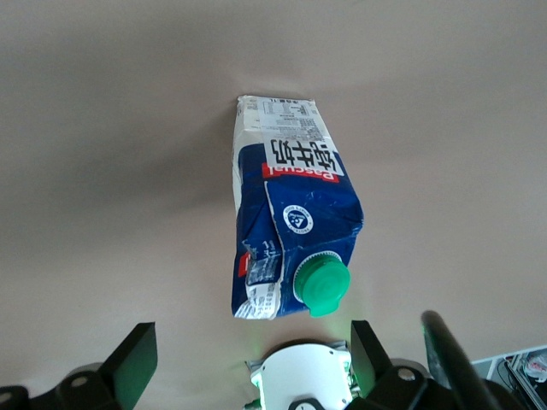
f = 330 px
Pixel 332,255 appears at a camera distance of 0.182 m.
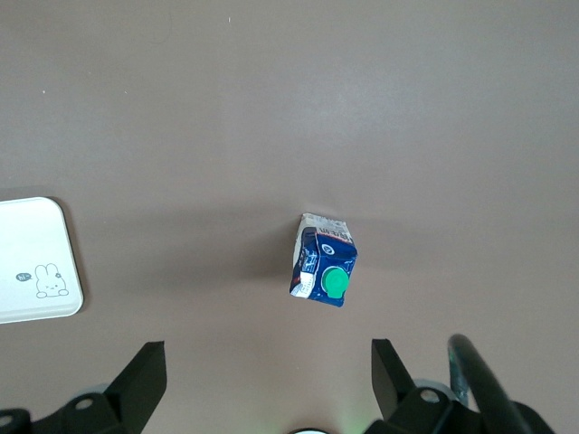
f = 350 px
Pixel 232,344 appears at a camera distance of 0.654 m.
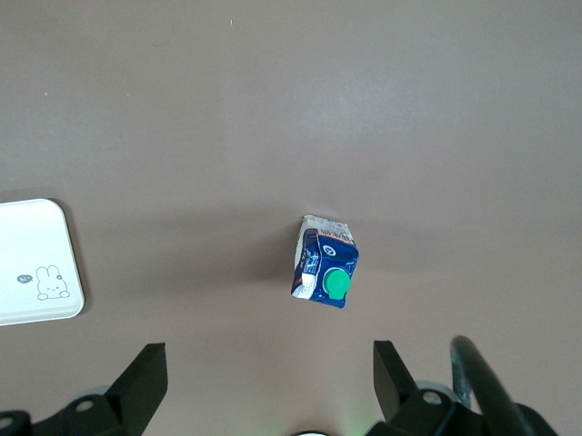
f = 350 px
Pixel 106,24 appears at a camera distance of 0.556 m.
